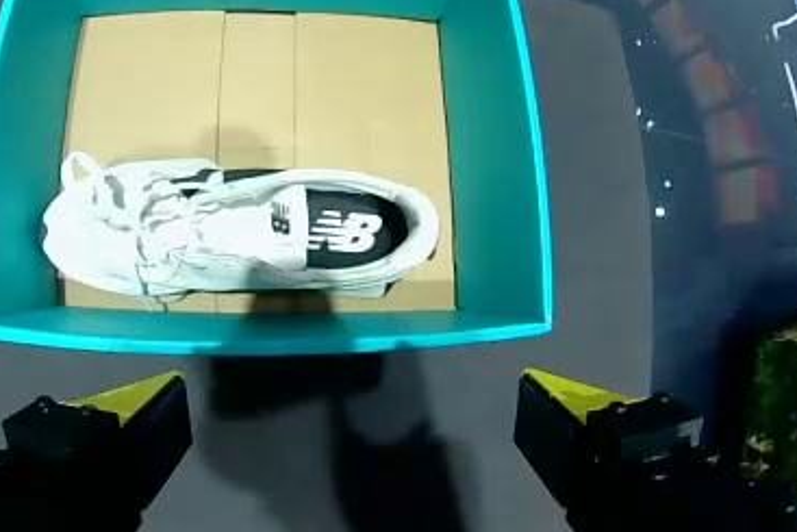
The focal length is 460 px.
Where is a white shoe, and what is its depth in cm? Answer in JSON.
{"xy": [246, 233], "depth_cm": 28.0}
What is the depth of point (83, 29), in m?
0.358
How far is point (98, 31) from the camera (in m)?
0.361
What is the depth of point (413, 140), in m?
0.417
